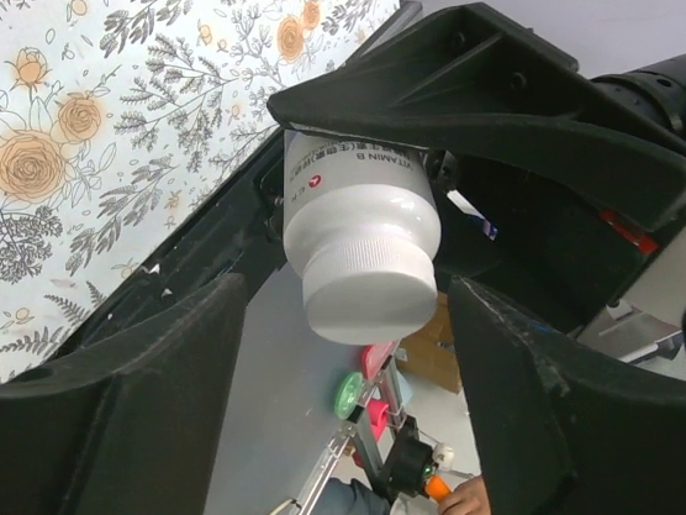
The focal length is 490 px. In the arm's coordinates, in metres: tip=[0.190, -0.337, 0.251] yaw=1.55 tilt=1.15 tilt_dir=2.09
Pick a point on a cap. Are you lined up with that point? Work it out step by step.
Cap: at (369, 288)
Going straight down, the gripper lands at: (346, 286)
Offset right in the image ≈ -0.012 m (measured parallel to the ground, though from here the point appears right of the landing spot)
Offset up in the image ≈ 0.010 m
Image right, in the arm's axes = (cos(yaw), sin(yaw)) = (cos(1.55), sin(1.55)) = (0.021, 1.000)
Image up, in the arm's axes = (-sin(yaw), cos(yaw)) = (-1.000, 0.021)
Move = offset right × image right + offset up × image up = -0.012 × (0.021, 1.000) + 0.010 × (-1.000, 0.021) = (-0.010, -0.012) m
Goal = tip + move = (0.190, -0.337) + (-0.010, -0.012) = (0.180, -0.349) m
Distance to move = √((-0.010)² + (-0.012)²) = 0.016 m
Lined up (within 0.02 m)? 0.016 < 0.02, so yes
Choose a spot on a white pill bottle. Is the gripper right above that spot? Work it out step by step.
White pill bottle: at (362, 220)
Going straight down, the gripper lands at: (346, 286)
Offset right in the image ≈ -0.002 m
Offset up in the image ≈ 0.024 m
Image right, in the arm's axes = (cos(yaw), sin(yaw)) = (cos(1.55), sin(1.55)) = (0.021, 1.000)
Image up, in the arm's axes = (-sin(yaw), cos(yaw)) = (-1.000, 0.021)
Move = offset right × image right + offset up × image up = -0.002 × (0.021, 1.000) + 0.024 × (-1.000, 0.021) = (-0.024, -0.001) m
Goal = tip + move = (0.190, -0.337) + (-0.024, -0.001) = (0.166, -0.338) m
Distance to move = √((-0.024)² + (-0.001)²) = 0.024 m
Lined up (within 0.02 m)? 0.024 ≥ 0.02, so no
